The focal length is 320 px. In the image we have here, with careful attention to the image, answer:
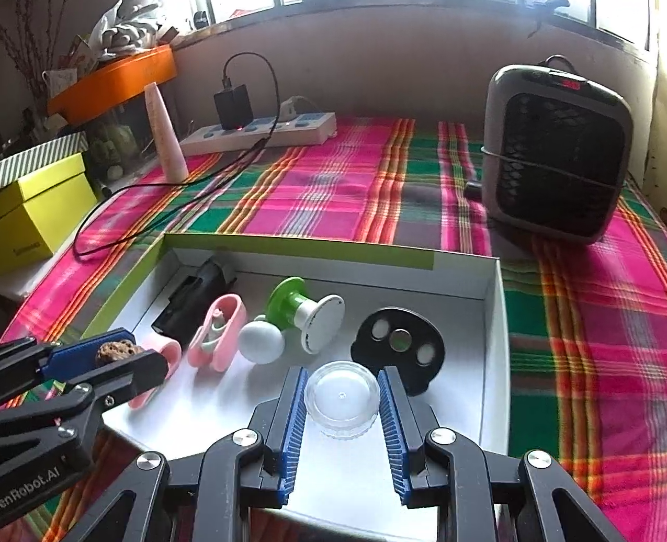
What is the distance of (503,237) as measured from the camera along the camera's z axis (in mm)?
228

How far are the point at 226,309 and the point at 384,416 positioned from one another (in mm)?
129

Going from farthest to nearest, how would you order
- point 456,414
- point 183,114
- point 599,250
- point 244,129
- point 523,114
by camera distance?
1. point 183,114
2. point 244,129
3. point 599,250
4. point 523,114
5. point 456,414

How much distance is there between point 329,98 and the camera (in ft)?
1.676

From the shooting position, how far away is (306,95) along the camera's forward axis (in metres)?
0.516

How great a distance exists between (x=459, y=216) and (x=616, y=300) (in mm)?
148

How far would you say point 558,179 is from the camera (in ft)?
0.600

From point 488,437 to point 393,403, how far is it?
0.207ft

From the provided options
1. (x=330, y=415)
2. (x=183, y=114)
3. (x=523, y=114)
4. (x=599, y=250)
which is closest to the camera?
(x=330, y=415)

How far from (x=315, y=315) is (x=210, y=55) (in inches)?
23.70

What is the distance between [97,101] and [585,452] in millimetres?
713

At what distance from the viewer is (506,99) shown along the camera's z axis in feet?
0.572

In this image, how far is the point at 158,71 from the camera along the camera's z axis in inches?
17.58

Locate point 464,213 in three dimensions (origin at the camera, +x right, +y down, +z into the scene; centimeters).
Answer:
(11.0, -5.0, 25.4)

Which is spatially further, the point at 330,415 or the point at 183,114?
the point at 183,114

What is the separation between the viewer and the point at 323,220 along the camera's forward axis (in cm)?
26.9

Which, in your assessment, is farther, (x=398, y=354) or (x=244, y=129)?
(x=244, y=129)

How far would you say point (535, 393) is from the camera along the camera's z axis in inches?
5.42

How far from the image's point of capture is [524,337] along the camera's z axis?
6.43 inches

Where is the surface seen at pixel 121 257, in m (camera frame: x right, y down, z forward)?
(-0.221, -0.018, 0.283)

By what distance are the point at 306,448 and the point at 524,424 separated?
0.110 m

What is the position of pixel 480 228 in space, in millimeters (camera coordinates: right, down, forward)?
(118, -35, 239)

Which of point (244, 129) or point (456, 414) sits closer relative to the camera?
point (456, 414)
